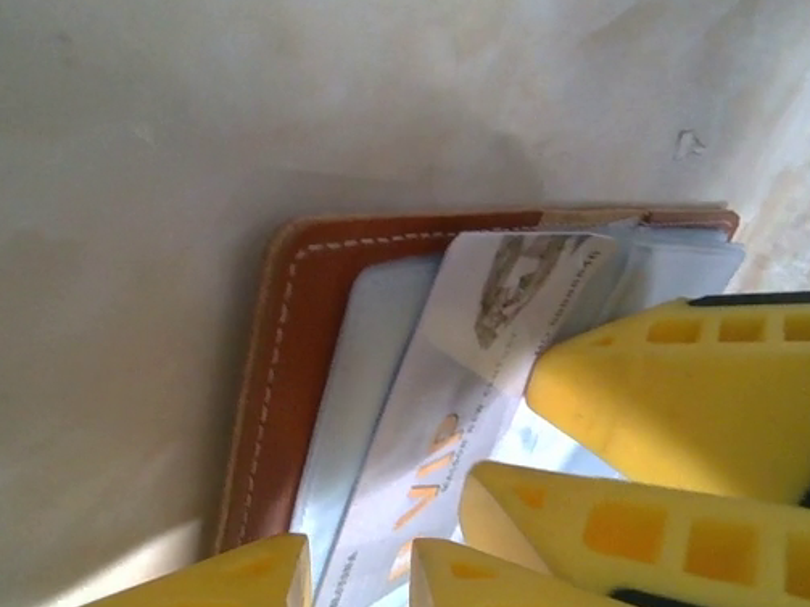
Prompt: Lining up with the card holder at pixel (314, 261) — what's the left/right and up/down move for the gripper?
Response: 0.006 metres to the left and 0.046 metres up

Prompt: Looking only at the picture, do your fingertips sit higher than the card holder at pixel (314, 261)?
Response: no

